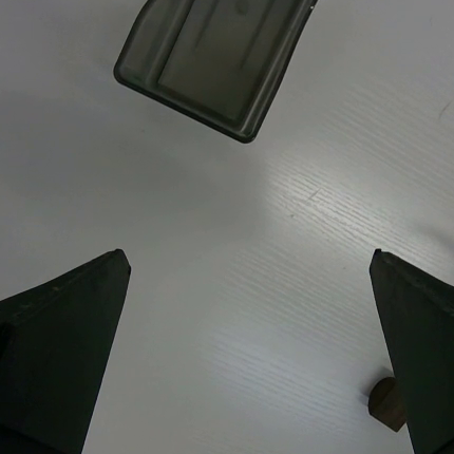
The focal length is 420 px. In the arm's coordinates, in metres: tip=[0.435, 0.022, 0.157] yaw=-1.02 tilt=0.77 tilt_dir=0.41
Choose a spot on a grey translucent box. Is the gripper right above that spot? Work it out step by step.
Grey translucent box: at (225, 40)
Spot straight below the gripper: (226, 211)
Error right in the picture ≈ 0.000 m
Error up in the picture ≈ 0.114 m
Picture right, in the arm's axes = (cos(yaw), sin(yaw)) = (cos(-1.02), sin(-1.02)) = (0.523, -0.852)
Picture up, in the arm's axes = (-sin(yaw), cos(yaw)) = (0.852, 0.523)
Move = error right × picture right + error up × picture up = 0.000 × (0.523, -0.852) + 0.114 × (0.852, 0.523) = (0.097, 0.060) m
New position = tip + move = (0.435, 0.022) + (0.097, 0.060) = (0.532, 0.082) m
Distance to move = √(0.097² + 0.060²) = 0.114 m
Lined up (within 0.02 m)? 0.114 ≥ 0.02, so no
